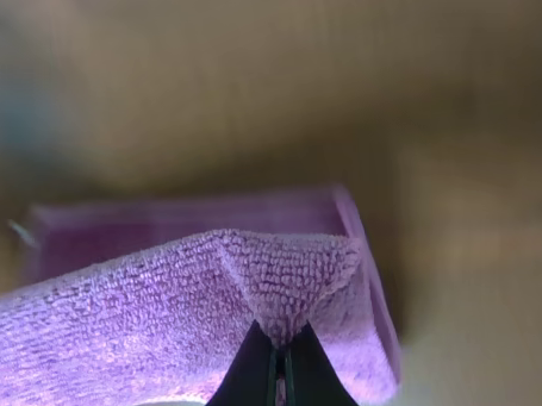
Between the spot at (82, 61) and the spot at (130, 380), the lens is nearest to the spot at (130, 380).
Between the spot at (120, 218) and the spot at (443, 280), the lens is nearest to the spot at (443, 280).
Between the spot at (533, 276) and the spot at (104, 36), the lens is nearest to the spot at (533, 276).
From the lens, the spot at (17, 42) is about 33 centimetres away.
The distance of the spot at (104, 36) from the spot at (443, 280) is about 30 centimetres.
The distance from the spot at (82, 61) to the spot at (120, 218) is 13 centimetres.
